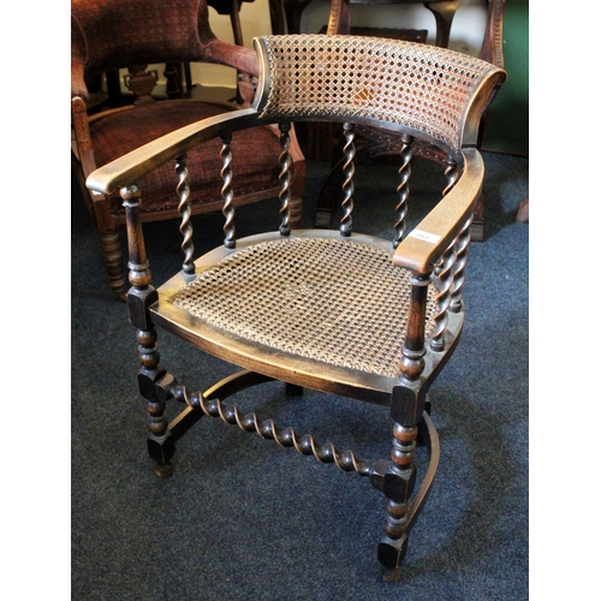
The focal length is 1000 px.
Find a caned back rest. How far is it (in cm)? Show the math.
Position in the image: (375, 83)
Endpoints: (262, 69), (488, 100)
Size in the image = √((488 - 262)² + (100 - 69)²) = 228 px
Real size ≈ 44.6 cm
Distance = focal length × real size / size in the image = 1000 × 44.6 / 228 = 195.6 cm
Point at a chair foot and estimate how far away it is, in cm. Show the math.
Position in the image: (392, 557)
Endpoints: (387, 581), (394, 540)
Size in the image = √((394 - 387)² + (581 - 540)²) = 42 px
Real size ≈ 7.6 cm
Distance = focal length × real size / size in the image = 1000 × 7.6 / 42 = 181.0 cm
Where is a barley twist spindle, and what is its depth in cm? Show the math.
Position in the image: (273, 432)
Endpoints: (172, 391), (372, 470)
Size in the image = √((372 - 172)² + (470 - 391)²) = 215 px
Real size ≈ 39.3 cm
Distance = focal length × real size / size in the image = 1000 × 39.3 / 215 = 182.8 cm
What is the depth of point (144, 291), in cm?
183.9
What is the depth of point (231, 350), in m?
1.751
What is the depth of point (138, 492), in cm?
203.8
